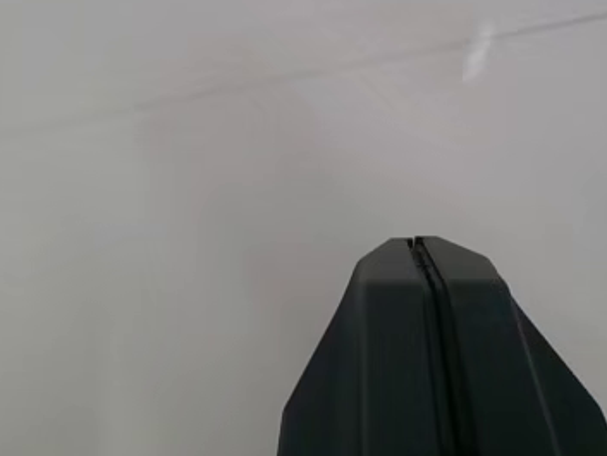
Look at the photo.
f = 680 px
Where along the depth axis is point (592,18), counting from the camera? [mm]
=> Approx. 242 millimetres.
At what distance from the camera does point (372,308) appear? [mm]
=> Approx. 71 millimetres.
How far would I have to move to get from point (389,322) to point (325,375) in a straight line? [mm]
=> Approx. 8 millimetres.
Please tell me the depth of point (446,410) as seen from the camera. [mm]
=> Approx. 63 millimetres.
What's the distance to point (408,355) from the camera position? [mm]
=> Approx. 66 millimetres.
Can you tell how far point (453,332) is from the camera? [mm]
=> Approx. 68 millimetres.
